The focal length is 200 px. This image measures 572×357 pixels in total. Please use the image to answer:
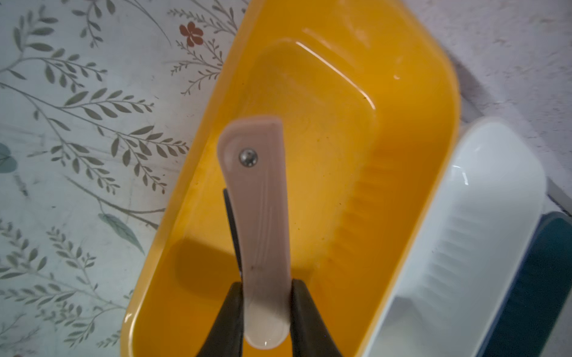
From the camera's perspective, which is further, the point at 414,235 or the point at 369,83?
the point at 369,83

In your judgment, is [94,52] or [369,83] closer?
[94,52]

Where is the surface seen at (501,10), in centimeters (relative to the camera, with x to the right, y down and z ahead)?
(17.5, -12.9, 17.9)

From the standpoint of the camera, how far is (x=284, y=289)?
0.08m

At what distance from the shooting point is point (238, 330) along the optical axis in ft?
0.24

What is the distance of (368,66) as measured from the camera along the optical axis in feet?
0.52

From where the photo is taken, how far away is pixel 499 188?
0.24 m

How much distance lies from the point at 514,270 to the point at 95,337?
0.38 m

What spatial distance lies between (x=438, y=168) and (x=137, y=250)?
22.2 centimetres

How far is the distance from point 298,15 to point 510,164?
0.24 metres

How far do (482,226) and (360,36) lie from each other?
0.25 m

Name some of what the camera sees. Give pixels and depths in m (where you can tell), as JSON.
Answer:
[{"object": "peach-pink fruit knife", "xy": [256, 216]}, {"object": "yellow storage box", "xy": [436, 154], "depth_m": 0.146}]

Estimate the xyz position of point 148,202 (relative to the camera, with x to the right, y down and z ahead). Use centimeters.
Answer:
(-10.2, 1.6, 14.4)

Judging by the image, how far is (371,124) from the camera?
0.19 meters

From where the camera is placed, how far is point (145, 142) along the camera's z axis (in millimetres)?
137

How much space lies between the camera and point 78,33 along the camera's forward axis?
114mm

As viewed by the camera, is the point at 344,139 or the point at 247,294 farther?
the point at 344,139

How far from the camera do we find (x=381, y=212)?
0.17 metres
